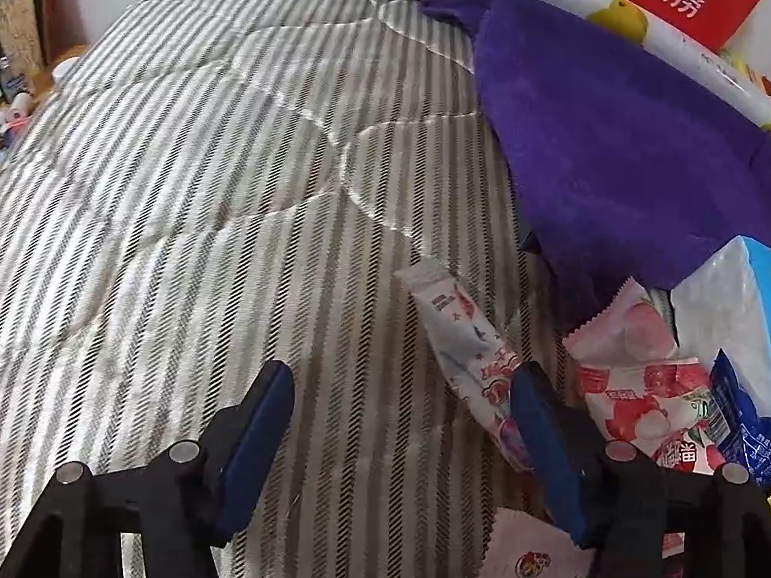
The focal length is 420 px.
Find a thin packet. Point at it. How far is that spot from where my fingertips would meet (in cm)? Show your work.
Where the fingertips would meet: pixel (402, 370), depth ≈ 13.1 cm
Thin packet: pixel (477, 361), depth ≈ 13.2 cm
Forward = object depth − fingertip depth = 13.2 − 13.1 = 0.1 cm
Right of the fingertips ≈ 2.4 cm
Down from the fingertips ≈ -0.2 cm
Distance = √(forward² + right² + down²) = √(0.1² + 2.4² + (-0.2)²) = 2.4 cm
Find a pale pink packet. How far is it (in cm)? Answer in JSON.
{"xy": [629, 333], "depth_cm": 14.2}
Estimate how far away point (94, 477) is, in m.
0.062
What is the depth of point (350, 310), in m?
0.147
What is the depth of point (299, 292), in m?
0.145
